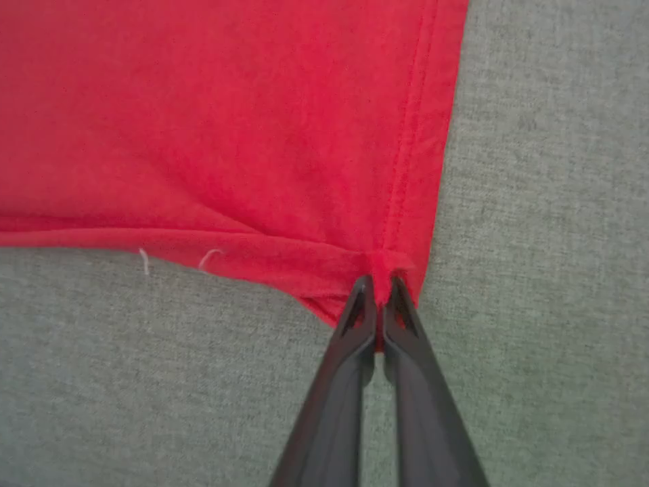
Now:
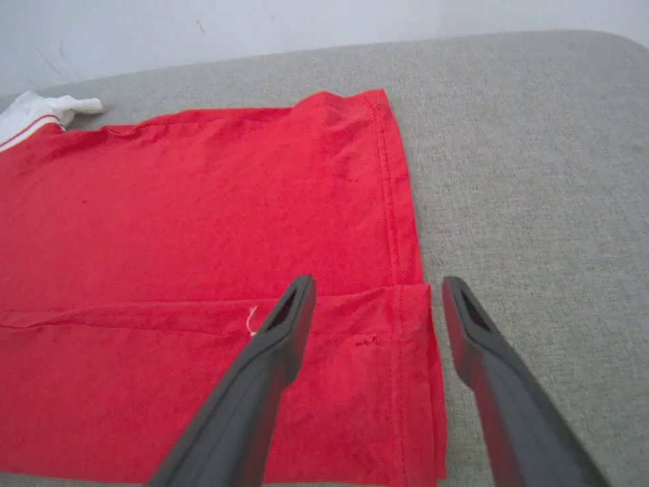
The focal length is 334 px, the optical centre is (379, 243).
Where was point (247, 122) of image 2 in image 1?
out of view
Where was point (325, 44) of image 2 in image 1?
out of view
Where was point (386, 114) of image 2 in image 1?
out of view
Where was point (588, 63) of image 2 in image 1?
out of view
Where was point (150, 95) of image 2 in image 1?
out of view
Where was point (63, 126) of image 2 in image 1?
out of view
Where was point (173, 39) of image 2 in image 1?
out of view
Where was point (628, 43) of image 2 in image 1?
out of view
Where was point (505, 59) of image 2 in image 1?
out of view
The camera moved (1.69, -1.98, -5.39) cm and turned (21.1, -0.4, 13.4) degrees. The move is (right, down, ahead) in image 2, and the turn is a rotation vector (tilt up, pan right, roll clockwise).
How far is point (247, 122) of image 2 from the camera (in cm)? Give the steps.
Same point in image 1: out of view, so can't triangulate
Depth by eye ≈ 25.8 cm
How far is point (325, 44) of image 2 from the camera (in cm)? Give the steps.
Same point in image 1: out of view, so can't triangulate
Depth by eye ≈ 50.3 cm
